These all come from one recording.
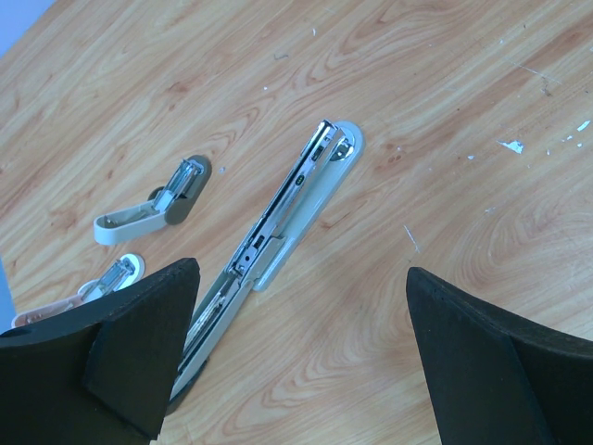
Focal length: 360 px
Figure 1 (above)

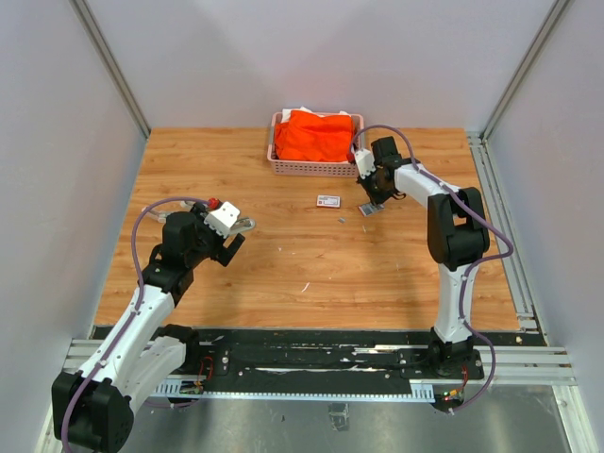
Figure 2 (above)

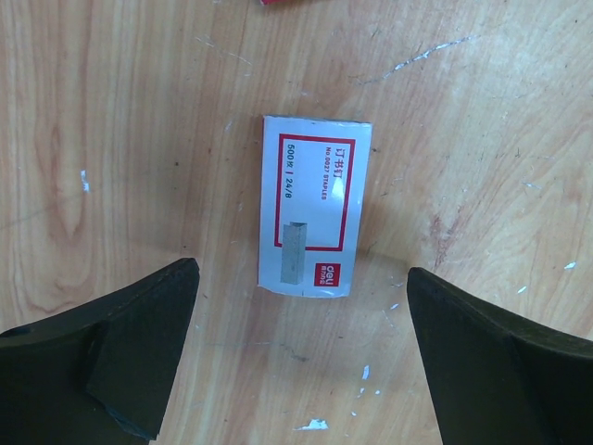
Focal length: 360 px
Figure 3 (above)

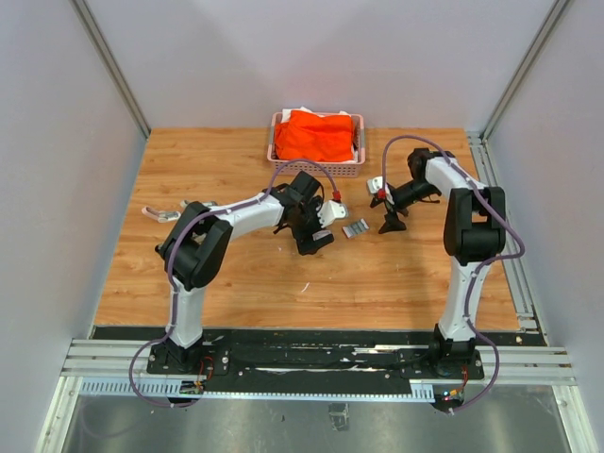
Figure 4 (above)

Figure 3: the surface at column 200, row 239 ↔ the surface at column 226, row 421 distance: 10.2cm
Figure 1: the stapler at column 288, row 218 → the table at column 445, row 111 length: 14.2cm
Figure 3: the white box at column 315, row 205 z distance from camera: 13.4cm
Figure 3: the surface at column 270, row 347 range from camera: 17.2cm
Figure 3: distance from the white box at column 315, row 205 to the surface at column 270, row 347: 7.8cm
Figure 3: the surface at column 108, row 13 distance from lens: 12.9cm
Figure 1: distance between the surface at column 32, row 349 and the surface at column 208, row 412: 27.2cm
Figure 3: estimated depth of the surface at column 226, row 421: 18.9cm
